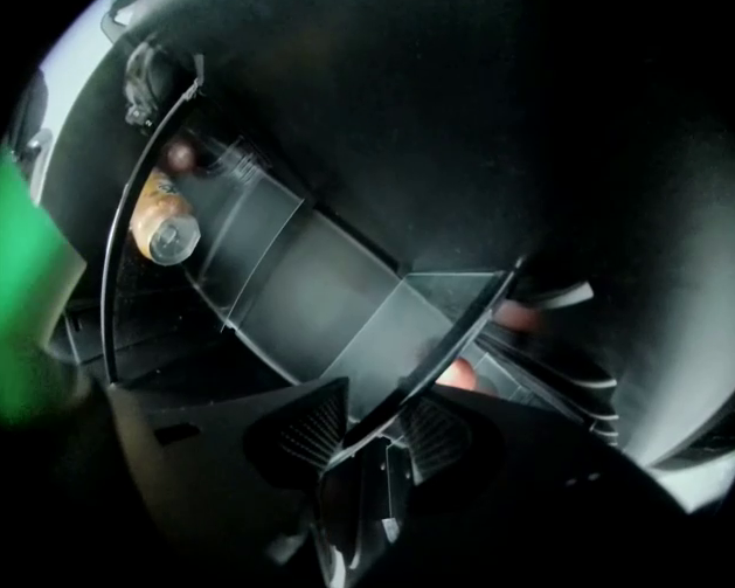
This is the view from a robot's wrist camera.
Input: Estimate the distance between the camera and the shelf at (460, 334). I need it in centimetres.
Output: 7.4 cm
Input: How far does the camera sit from point (380, 346), in centimetres?
Output: 29.4 cm
Input: From this vantage point, how far off is point (346, 326), in centimetres?
Output: 29.4 cm
Input: How far apart, point to point, are the shelf at (460, 334) and point (356, 249), in centimetres?
Output: 23.3 cm
Input: What's the camera's distance to point (334, 283), in centimetres?
Output: 28.6 cm
Input: Give the 3D distance separating point (441, 407) and point (380, 346). I need it in centimetres.
Output: 23.7 cm
Input: Compute the depth difference, point (356, 249) minus point (424, 423). I need it in centimetres.
Output: 20.7 cm
